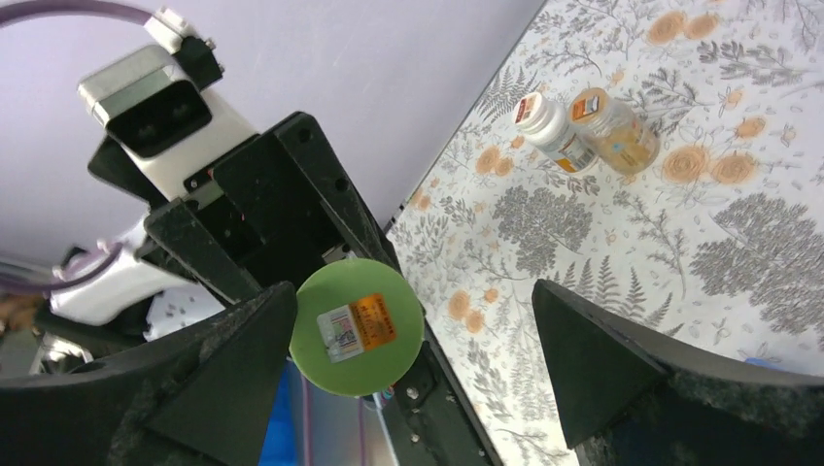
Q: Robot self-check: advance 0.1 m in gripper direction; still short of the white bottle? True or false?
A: true
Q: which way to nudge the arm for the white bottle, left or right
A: right
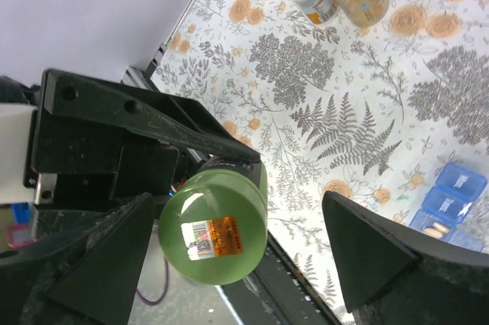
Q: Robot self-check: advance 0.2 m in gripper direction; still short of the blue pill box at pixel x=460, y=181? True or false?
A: false
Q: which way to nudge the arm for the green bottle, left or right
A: left
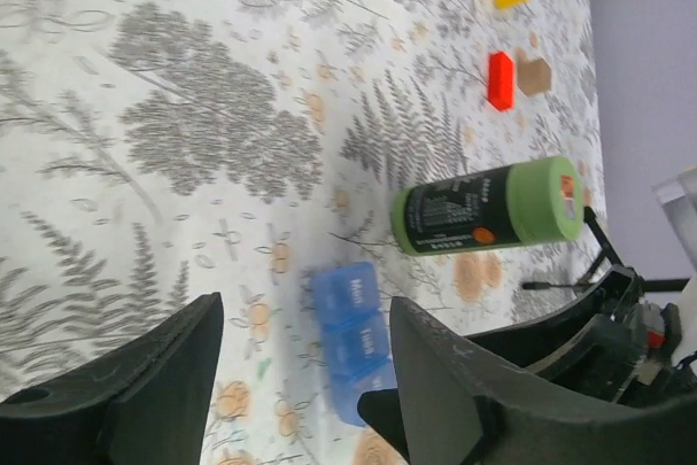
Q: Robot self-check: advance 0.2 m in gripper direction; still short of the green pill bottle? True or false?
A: false
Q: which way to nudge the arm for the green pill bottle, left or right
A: right
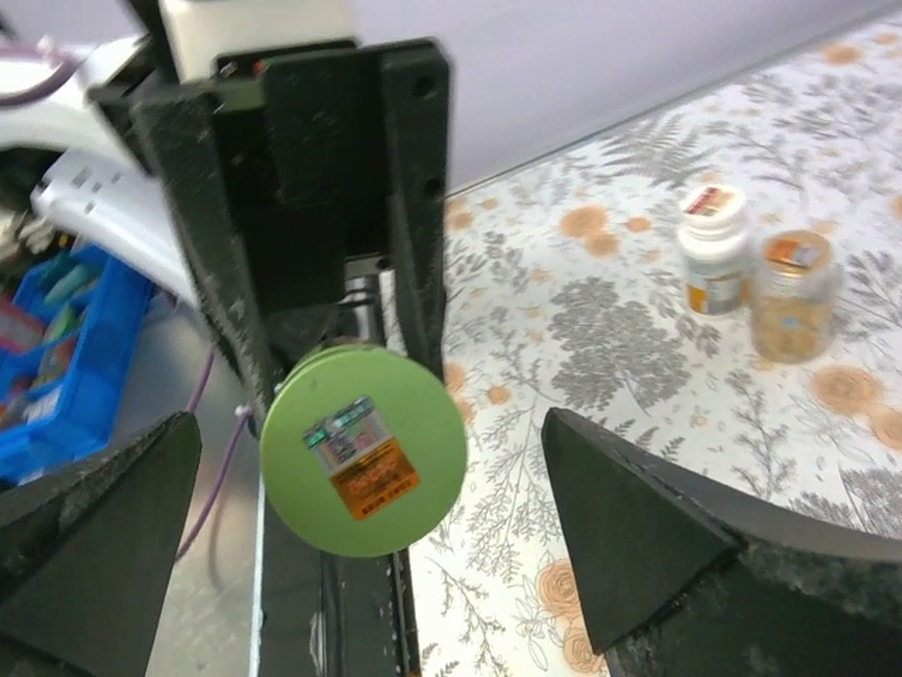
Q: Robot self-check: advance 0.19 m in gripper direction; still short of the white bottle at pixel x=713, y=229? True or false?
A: true
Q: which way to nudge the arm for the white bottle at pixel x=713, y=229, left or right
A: right
